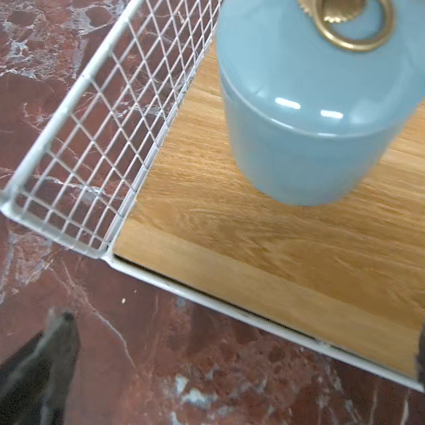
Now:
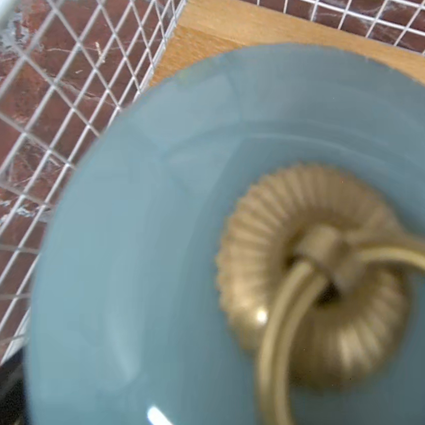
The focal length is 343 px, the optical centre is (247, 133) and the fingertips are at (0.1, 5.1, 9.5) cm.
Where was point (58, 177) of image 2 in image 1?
[156, 91]
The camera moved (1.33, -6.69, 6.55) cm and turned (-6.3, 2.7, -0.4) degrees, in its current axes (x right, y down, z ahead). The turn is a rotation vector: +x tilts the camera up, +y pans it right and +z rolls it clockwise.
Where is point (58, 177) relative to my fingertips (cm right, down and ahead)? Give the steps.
Match in image 1: (156, 91)
Lens distortion: small
Corrected for the turn = (156, 91) rotated by (6.3, -2.7, 0.4) degrees = (137, 50)
Disparity in y = 50 - 177 = -127 px
Pixels from centre = 50 - 133 = -83 px
Depth = (focal length · move down - pixels from centre · move ahead) / disparity = (343 · (-6.69) - (-83) · 6.55) / (-127) = (-2294.67 - (-543.65)) / (-127) = -1751.02 / (-127) = 13.8 cm
Right of the camera ≈ -7.6 cm
Down from the camera ≈ 1.6 cm
From the fingertips = (right, down, depth) - fingertips = (-7.6, 1.6, 13.8) - (0.1, 5.1, 9.5) = (-7.7, -3.5, 4.3) cm
Between the fingers? no
